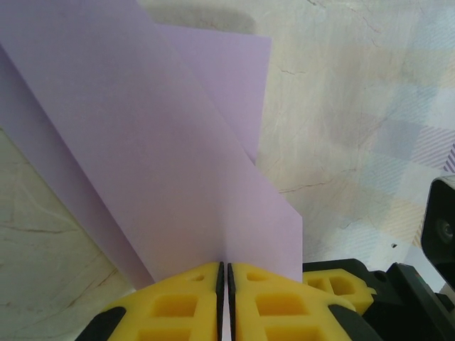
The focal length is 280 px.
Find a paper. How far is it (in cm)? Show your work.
Location: (171, 172)
Edge pixels: (92, 184), (208, 98)
Size in the image = √((208 − 92)² + (184 − 98)²) = 144 px
True size ≈ 3.8 cm
Distance = focal length × true size / size in the image = 280 × 3.8 / 144 = 7.4 cm
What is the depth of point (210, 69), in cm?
8.2
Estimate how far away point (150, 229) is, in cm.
8.1
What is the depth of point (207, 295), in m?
0.068
